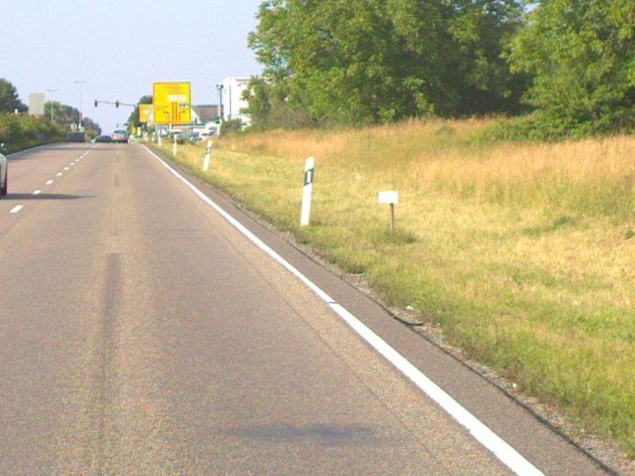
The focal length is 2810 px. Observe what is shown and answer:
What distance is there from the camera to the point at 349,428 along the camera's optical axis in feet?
47.4

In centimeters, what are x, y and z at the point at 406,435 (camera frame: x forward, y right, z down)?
(1420, 44, 98)

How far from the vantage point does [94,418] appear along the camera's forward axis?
1467 centimetres

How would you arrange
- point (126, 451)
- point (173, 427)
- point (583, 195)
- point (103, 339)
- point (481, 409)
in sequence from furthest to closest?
point (583, 195), point (103, 339), point (481, 409), point (173, 427), point (126, 451)

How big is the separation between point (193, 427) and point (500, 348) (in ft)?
17.9

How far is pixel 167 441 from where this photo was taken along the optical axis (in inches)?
533

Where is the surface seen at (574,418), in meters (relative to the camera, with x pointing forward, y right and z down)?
(15.76, 1.42, 0.99)

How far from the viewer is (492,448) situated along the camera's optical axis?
1356 centimetres

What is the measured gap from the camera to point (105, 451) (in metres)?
13.1

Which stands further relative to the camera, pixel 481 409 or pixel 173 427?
pixel 481 409

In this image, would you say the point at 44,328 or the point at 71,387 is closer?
the point at 71,387

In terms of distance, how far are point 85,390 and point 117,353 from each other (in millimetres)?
2598

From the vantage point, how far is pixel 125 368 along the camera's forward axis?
17599mm

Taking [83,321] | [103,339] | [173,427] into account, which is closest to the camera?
[173,427]

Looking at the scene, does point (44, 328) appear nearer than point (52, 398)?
No

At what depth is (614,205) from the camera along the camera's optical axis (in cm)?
4057

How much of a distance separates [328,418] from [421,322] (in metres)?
7.56

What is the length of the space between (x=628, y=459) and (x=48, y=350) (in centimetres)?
612

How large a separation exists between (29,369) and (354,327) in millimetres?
4320

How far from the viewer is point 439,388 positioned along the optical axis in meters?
16.5

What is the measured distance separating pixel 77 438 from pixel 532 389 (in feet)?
14.3

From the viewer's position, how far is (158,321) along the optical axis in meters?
21.8

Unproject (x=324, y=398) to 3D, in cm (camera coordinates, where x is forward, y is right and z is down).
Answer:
(1598, 4, 90)
